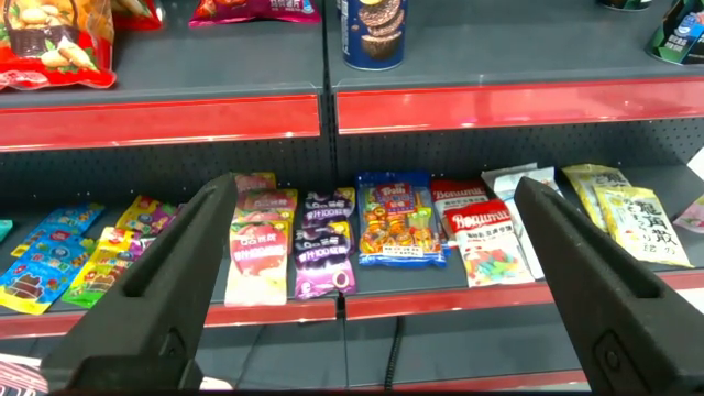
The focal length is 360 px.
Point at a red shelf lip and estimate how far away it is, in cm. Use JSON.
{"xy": [541, 103], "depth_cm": 36.4}
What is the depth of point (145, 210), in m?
0.816
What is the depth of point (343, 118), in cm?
35.6
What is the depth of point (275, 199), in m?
0.783
